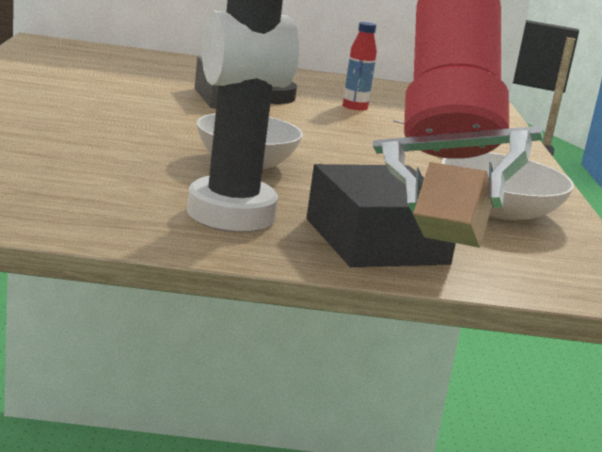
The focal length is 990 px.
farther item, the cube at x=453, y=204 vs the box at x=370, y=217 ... box
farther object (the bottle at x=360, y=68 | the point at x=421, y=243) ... bottle at x=360, y=68
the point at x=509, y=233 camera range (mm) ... 1228
